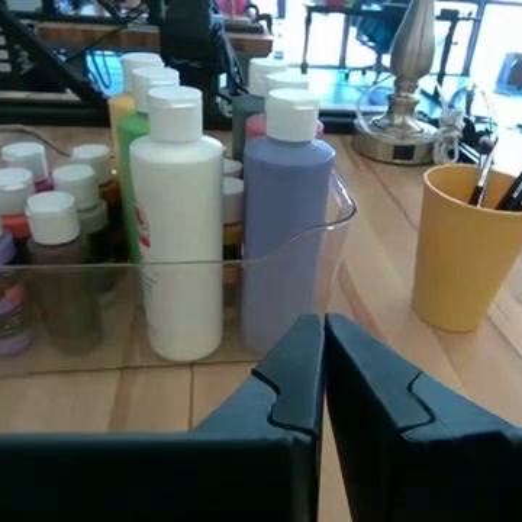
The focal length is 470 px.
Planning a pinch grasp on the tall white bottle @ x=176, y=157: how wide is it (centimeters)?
About 4.4 centimeters.

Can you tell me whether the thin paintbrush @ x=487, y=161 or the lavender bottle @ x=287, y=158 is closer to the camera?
The lavender bottle.

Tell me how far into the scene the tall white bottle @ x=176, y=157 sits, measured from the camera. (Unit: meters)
About 0.229 meters.

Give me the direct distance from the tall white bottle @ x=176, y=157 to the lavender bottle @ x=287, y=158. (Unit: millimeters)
About 56 millimeters.

